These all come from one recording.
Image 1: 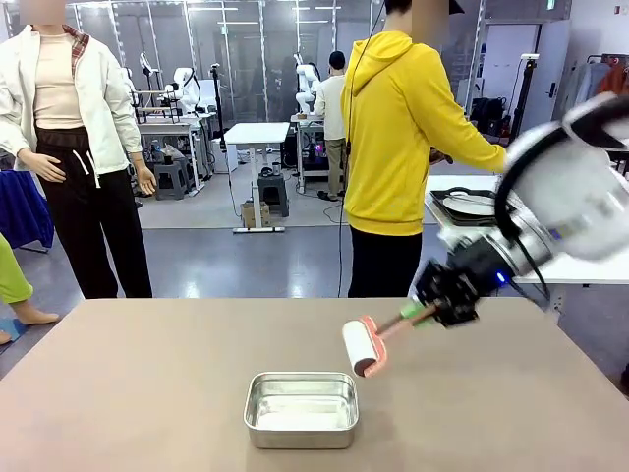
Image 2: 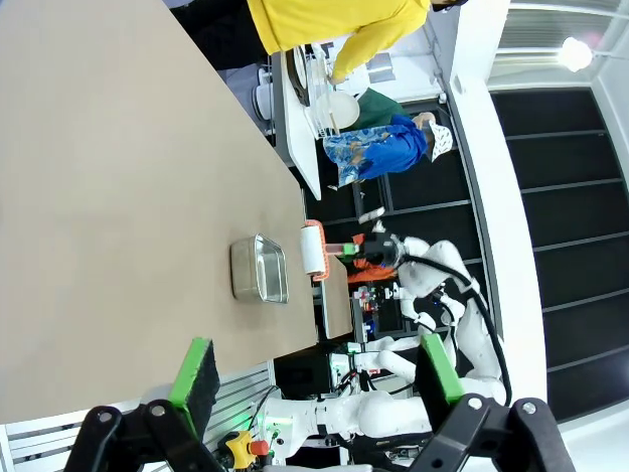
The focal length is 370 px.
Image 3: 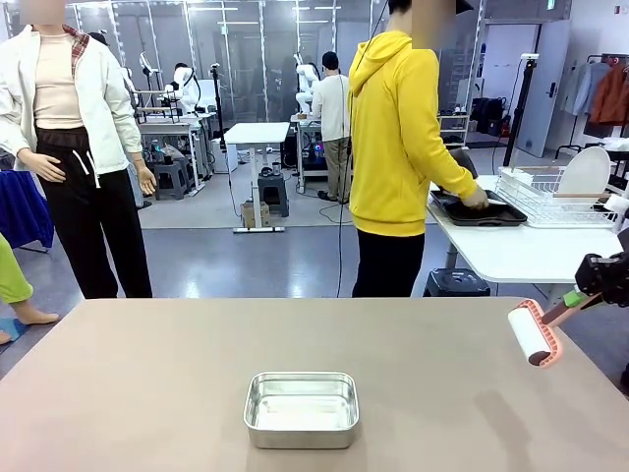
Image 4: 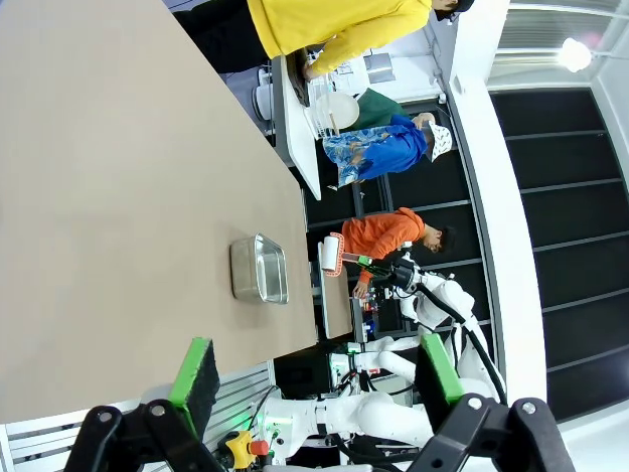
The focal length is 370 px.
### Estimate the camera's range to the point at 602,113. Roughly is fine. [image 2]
4.2 m

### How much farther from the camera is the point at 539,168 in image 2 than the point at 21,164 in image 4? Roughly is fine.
4.3 m

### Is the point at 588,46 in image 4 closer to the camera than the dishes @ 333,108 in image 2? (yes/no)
no

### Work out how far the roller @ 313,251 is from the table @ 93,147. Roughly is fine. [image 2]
0.5 m

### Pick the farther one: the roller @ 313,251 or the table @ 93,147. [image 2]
the roller

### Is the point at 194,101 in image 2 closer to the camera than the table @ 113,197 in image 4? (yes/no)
no

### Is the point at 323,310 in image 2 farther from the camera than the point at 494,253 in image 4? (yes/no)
no

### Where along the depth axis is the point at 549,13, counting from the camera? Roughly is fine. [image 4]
3.4 m

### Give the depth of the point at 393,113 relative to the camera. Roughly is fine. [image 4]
2.7 m

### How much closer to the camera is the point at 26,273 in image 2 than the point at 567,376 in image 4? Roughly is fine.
3.6 m

